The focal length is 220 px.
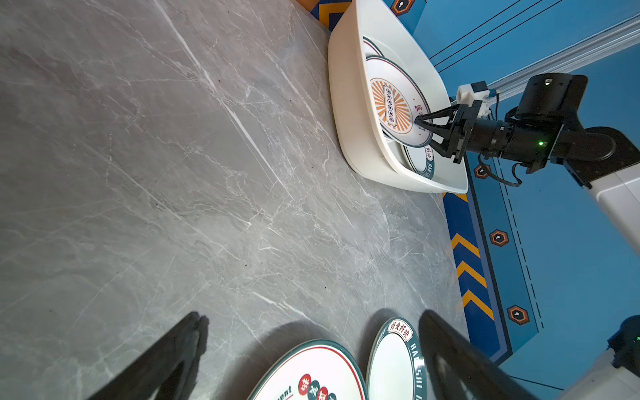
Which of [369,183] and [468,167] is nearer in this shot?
[369,183]

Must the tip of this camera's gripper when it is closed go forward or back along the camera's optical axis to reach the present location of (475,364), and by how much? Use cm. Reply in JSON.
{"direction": "back", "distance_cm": 2.7}

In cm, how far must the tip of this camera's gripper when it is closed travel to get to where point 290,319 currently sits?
18.2

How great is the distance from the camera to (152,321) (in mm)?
174

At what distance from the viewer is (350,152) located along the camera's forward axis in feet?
1.193

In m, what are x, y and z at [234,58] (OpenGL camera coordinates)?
(-0.096, 0.158, -0.275)

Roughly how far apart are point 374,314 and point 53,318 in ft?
1.177

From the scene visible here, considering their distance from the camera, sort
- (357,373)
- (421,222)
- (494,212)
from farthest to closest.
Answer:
(494,212)
(421,222)
(357,373)

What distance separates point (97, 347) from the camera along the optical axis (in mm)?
152

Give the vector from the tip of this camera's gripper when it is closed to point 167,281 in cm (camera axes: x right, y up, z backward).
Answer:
(-11.9, -1.5, -9.1)

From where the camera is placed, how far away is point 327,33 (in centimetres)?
44.2

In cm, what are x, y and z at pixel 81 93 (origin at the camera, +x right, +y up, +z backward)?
(-17.8, 7.4, -17.3)

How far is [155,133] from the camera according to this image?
0.660 feet

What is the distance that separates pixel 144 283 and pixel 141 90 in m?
0.156

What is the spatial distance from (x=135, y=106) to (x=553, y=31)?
84.7 cm

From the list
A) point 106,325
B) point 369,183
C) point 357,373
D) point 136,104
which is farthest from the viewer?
point 369,183

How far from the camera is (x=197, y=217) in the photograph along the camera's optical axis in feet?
0.693

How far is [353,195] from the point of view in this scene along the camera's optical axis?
15.22 inches

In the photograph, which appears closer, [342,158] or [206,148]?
[206,148]

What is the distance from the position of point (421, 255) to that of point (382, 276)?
0.598ft

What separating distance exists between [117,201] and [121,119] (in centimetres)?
6.5

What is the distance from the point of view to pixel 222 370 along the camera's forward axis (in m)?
0.199

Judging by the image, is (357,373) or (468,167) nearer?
(357,373)

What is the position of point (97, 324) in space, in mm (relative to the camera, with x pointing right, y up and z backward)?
(-148, -83, -154)

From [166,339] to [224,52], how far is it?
0.288 meters

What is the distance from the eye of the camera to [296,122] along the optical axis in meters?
0.327

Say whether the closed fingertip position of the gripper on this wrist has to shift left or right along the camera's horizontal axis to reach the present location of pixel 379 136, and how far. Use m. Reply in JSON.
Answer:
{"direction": "right", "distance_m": 0.091}
